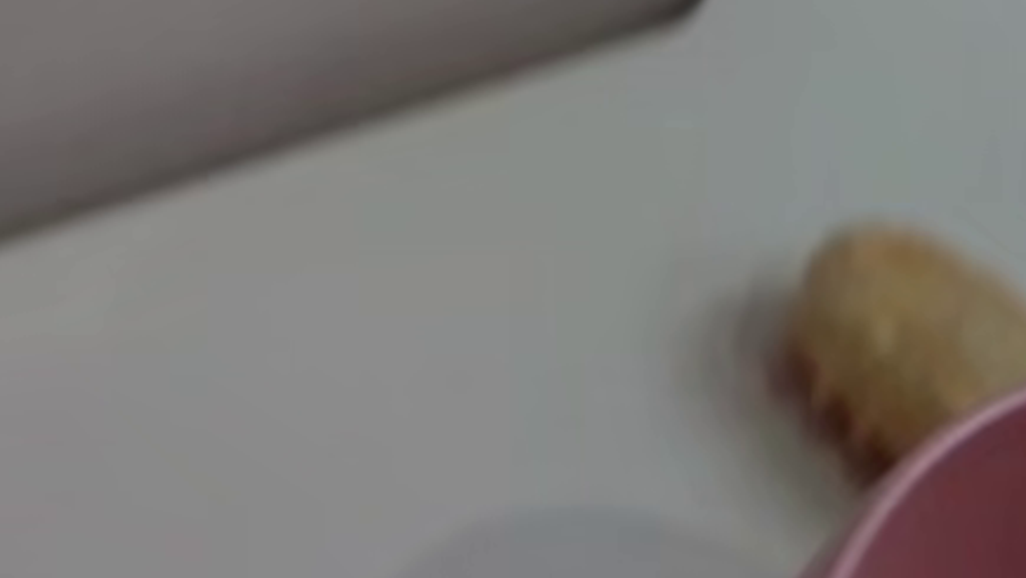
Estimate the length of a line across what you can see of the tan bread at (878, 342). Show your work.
Physical size ≈ 5.9 cm
Edges: (790, 392), (998, 276)
Size in the image = √((998 - 790)² + (392 - 276)²) = 238 px
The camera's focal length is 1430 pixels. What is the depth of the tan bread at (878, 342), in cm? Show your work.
Distance from the camera = focal length · physical size / size in the image = 1430 · 5.9 / 238 = 35.4 cm
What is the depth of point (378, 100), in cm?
44.5
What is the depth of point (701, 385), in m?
0.374
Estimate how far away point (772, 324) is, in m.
0.393
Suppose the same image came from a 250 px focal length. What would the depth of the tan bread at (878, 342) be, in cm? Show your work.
Distance from the camera = focal length · physical size / size in the image = 250 · 5.9 / 238 = 6.2 cm
